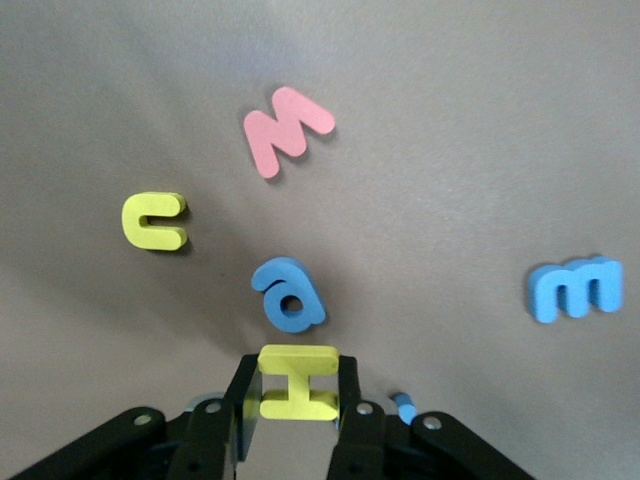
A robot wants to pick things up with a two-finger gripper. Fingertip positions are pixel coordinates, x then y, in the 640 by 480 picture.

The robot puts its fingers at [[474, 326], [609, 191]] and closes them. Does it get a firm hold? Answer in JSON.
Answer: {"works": false, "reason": "slips"}

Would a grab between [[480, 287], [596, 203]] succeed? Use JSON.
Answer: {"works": false, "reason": "misses"}

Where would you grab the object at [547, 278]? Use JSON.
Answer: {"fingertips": [[567, 238], [571, 333]]}

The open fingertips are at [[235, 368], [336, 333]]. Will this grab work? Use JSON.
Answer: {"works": false, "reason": "misses"}

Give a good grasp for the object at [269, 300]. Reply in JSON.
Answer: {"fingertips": [[244, 311], [337, 272]]}

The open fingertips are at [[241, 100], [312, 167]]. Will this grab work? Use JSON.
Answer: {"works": true}

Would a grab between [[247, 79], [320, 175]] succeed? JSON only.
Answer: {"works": true}

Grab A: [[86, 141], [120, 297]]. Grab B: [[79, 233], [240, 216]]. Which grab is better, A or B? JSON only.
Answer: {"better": "B", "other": "misses"}

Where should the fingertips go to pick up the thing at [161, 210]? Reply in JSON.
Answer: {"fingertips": [[102, 217], [212, 221]]}

